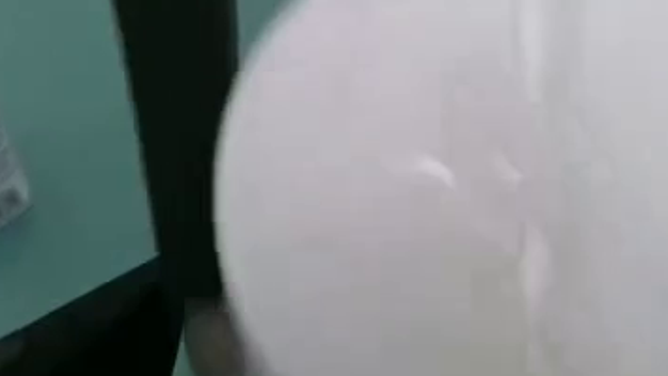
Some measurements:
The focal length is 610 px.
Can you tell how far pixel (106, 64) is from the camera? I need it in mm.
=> 297 mm
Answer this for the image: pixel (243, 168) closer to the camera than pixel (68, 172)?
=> yes
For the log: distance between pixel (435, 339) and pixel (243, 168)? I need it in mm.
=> 22 mm
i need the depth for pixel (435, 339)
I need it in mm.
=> 52 mm
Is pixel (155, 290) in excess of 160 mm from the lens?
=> no
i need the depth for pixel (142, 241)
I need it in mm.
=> 252 mm
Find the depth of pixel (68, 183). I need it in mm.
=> 260 mm
